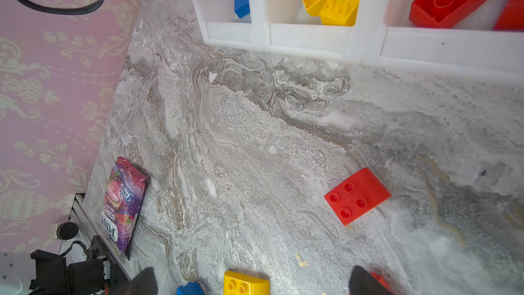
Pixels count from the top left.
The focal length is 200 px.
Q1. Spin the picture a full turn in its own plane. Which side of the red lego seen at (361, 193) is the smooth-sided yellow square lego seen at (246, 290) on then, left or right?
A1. left

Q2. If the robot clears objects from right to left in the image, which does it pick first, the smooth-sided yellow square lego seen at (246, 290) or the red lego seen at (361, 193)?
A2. the red lego

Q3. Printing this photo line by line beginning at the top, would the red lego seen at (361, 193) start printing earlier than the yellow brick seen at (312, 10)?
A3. no

